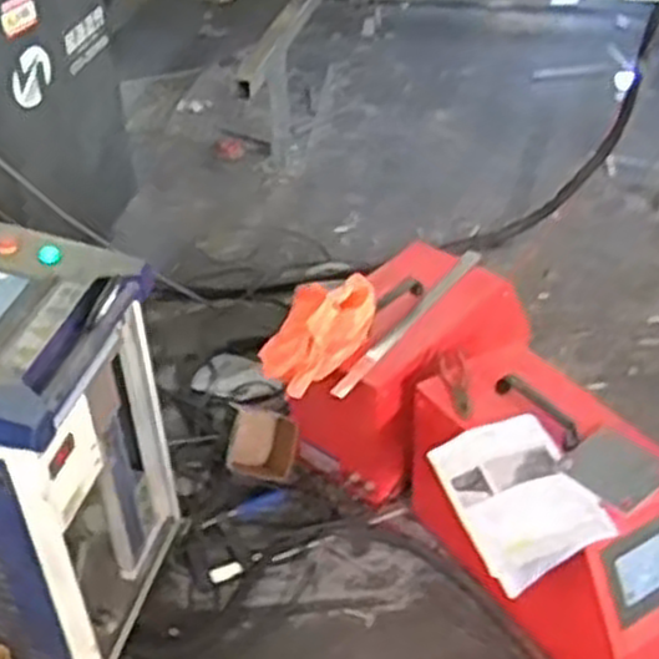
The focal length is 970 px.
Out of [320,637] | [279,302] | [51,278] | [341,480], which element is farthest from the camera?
[279,302]

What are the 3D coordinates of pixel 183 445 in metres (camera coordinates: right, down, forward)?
(-0.317, 0.252, 2.099)

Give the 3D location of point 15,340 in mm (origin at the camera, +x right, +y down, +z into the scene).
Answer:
(-434, 16, 1336)

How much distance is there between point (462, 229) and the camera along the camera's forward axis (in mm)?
2804

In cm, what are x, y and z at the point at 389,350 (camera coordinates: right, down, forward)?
(11.0, 4.0, 179.4)

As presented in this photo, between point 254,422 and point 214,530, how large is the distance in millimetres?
252

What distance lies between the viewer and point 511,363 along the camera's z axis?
172.9 cm

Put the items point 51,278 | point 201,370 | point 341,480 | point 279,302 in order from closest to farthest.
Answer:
point 51,278 < point 341,480 < point 201,370 < point 279,302

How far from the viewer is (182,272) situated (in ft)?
8.435

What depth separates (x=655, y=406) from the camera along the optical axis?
219.3 centimetres

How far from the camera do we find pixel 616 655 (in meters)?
1.552

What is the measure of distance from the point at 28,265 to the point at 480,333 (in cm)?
82.2

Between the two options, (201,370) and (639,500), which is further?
(201,370)

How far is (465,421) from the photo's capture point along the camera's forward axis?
171.5 centimetres

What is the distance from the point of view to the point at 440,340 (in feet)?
5.940

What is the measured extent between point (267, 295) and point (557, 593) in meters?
1.152

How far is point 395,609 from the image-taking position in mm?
1759

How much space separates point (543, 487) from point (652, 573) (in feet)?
0.702

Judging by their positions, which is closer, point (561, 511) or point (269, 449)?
point (561, 511)

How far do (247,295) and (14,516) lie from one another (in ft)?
3.892

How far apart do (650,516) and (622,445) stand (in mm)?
120

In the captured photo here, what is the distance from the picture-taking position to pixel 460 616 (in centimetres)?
176.4
